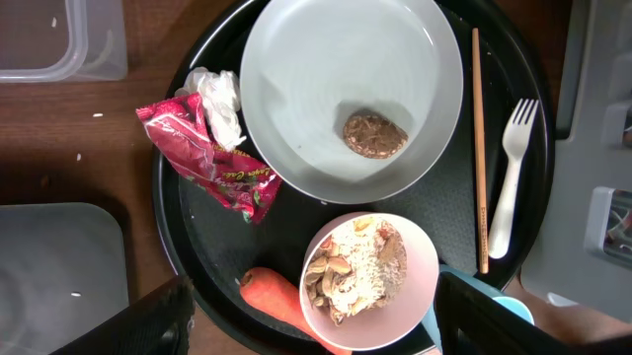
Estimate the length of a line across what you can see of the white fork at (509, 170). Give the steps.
Real span ≈ 15.9 cm
Endpoints: (491, 256), (525, 99)
Span in the image = sqrt((525 - 491)^2 + (256 - 99)^2) = 161 px
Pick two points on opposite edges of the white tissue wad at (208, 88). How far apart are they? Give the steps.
Real span ≈ 4.6 cm
Endpoints: (193, 70), (238, 122)
Span in the image = sqrt((238 - 193)^2 + (122 - 70)^2) = 69 px
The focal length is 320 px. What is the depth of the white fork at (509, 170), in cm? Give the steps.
Depth = focal length * real span / span in the image = 320 * 15.9 / 161 = 31.6 cm
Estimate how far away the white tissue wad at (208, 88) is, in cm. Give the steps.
Depth = focal length * real span / span in the image = 320 * 4.6 / 69 = 21.3 cm
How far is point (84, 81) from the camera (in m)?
0.232
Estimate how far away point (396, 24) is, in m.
0.269
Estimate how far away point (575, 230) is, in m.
0.299
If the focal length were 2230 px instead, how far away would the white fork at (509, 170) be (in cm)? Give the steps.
Depth = focal length * real span / span in the image = 2230 * 15.9 / 161 = 220.2 cm
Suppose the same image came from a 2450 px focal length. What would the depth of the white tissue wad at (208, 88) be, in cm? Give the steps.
Depth = focal length * real span / span in the image = 2450 * 4.6 / 69 = 163.3 cm
